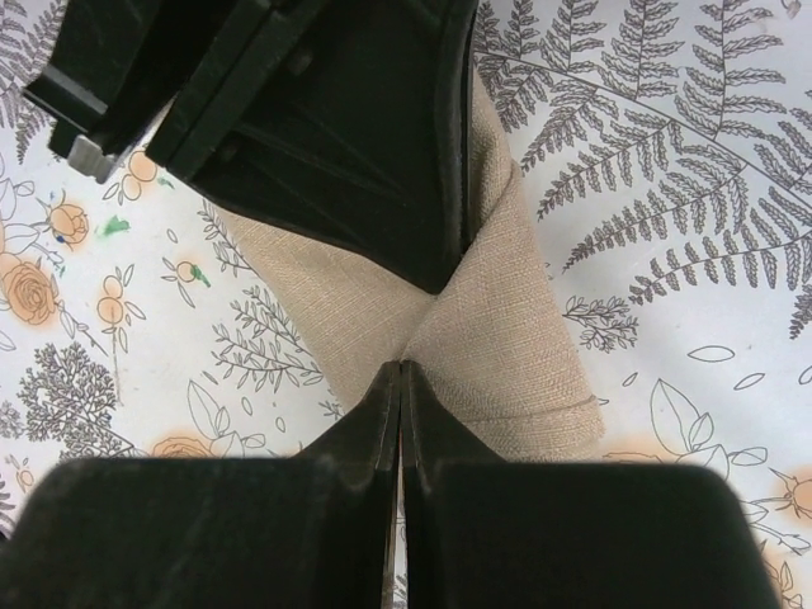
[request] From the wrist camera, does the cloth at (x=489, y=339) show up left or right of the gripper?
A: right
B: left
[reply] A
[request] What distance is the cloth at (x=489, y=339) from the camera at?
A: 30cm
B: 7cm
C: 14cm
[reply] C
